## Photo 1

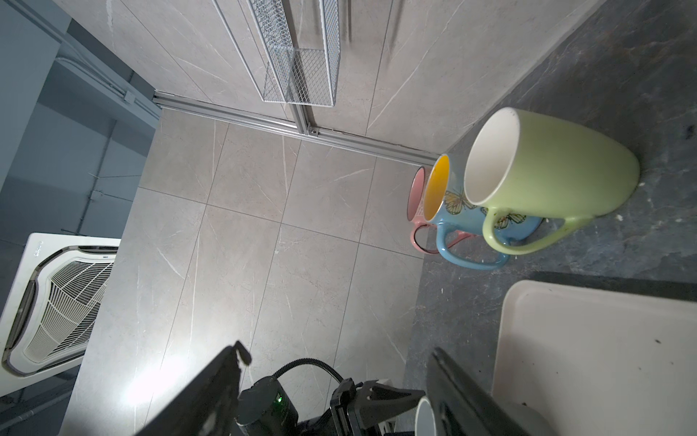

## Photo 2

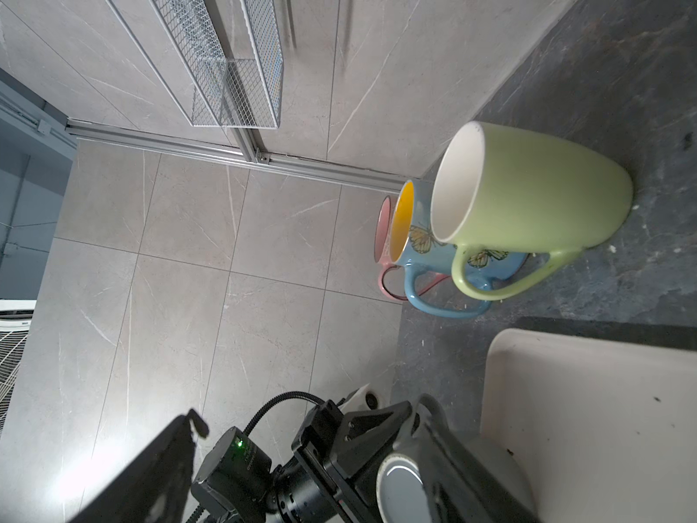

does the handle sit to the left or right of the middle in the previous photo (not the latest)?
right
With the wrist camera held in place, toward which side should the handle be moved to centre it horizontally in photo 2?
left
